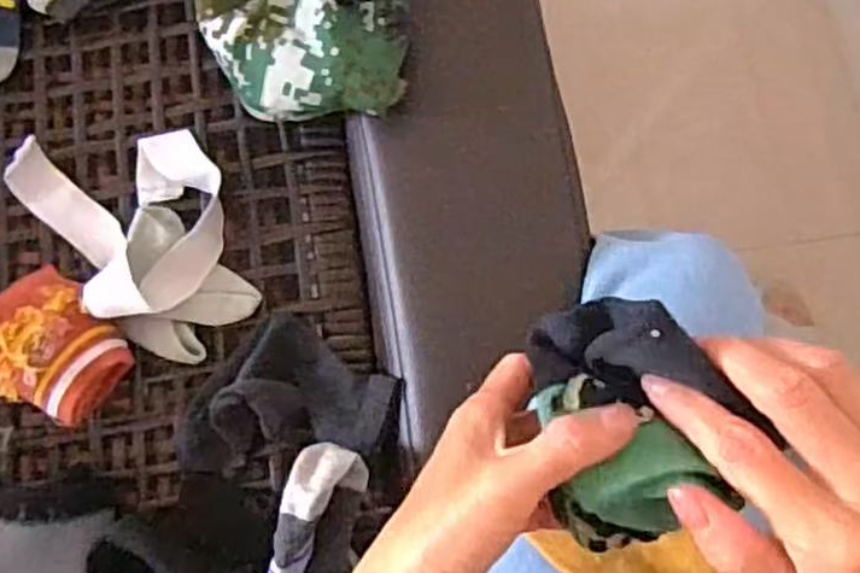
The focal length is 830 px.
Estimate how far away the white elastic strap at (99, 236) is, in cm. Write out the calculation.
Edges: (5, 181), (221, 181)
Physical size ≈ 14.7 cm
Size in pixels = 221 - 5 = 216 px
Depth = focal length × physical size / size in pixels = 830 × 14.7 / 216 = 56.5 cm
